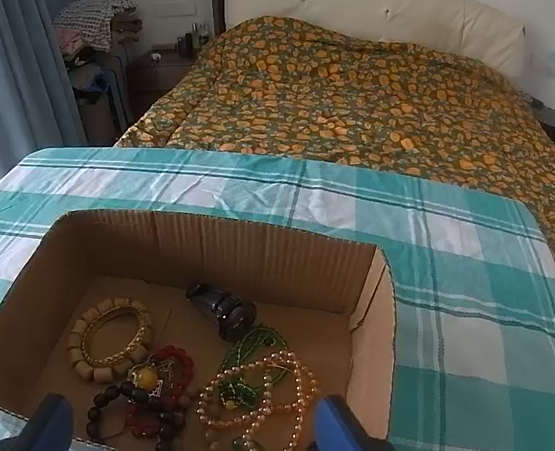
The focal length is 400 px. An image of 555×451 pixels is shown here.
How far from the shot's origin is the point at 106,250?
1.203ft

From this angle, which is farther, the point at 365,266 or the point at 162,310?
the point at 162,310

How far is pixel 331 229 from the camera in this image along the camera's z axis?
0.48m

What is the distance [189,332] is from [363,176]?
1.178ft

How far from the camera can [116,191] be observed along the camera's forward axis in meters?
0.53

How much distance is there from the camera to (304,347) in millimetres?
343

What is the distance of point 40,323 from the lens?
0.994 feet

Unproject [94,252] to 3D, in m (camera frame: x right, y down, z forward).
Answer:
(-0.182, 0.024, 0.369)

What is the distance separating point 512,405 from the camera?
0.994ft

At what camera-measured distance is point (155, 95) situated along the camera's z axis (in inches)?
87.91

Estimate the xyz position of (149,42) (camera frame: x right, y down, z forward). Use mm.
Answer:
(-743, -1197, 2257)

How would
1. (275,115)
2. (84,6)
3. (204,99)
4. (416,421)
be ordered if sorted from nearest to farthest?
(416,421) → (275,115) → (204,99) → (84,6)

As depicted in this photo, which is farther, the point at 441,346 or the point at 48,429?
the point at 441,346

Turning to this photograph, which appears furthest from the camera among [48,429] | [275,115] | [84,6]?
[84,6]

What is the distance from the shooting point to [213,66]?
1.80 meters

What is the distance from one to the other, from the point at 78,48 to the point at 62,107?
0.39 m

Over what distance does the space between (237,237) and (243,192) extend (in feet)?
0.66

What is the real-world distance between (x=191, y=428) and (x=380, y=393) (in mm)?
148

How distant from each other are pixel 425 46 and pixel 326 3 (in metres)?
0.55

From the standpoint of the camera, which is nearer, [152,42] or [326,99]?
[326,99]

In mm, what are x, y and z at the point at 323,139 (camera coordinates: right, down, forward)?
(159, -285, 1295)

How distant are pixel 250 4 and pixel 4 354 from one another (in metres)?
2.12

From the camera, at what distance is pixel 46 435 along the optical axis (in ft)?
0.27
